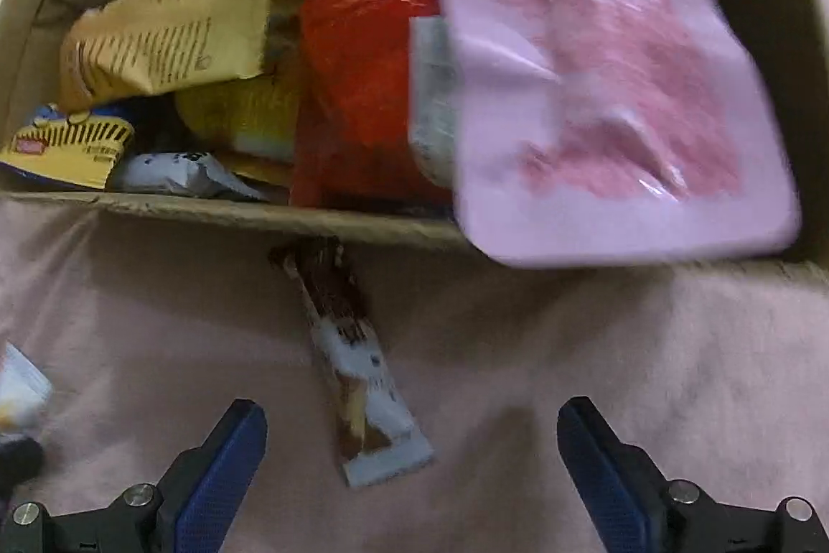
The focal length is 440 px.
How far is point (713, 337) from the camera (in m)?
0.134
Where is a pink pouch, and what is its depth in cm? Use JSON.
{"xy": [588, 62], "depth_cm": 7.6}
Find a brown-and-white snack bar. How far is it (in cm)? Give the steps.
Position in the image: (359, 368)
Edges: (290, 243), (394, 477)
Size in the image = √((394 - 290)² + (477 - 243)²) = 256 px
Physical size ≈ 9.1 cm
Distance = focal length × physical size / size in the image = 440 × 9.1 / 256 = 15.6 cm
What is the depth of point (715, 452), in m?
0.121
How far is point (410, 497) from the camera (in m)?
0.137
